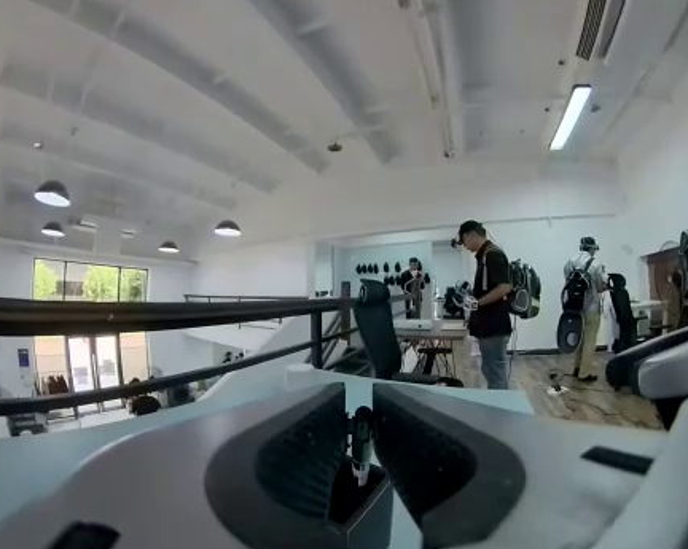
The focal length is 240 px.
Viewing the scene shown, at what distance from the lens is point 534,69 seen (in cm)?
188.0

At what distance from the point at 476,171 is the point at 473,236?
9.564ft

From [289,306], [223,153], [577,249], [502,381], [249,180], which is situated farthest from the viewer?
[249,180]

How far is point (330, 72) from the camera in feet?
8.457

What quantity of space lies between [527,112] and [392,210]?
9.654 feet

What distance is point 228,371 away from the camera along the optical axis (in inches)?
31.01

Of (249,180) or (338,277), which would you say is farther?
(338,277)

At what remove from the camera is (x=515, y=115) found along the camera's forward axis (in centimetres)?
277.4

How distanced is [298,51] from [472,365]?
462.1cm

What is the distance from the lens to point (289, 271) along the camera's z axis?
560.5 centimetres

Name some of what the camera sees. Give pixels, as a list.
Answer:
- thin dark pen (360, 441)

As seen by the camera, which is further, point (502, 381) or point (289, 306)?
point (502, 381)

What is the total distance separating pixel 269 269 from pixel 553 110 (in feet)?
21.167

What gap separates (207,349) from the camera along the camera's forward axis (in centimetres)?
656.4

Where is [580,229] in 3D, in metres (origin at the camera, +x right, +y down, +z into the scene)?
(4.040, -0.744, 3.027)

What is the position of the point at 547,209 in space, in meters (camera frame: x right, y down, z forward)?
(3.507, -1.122, 3.296)

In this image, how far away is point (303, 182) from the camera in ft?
18.302

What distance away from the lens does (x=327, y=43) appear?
215.7 cm
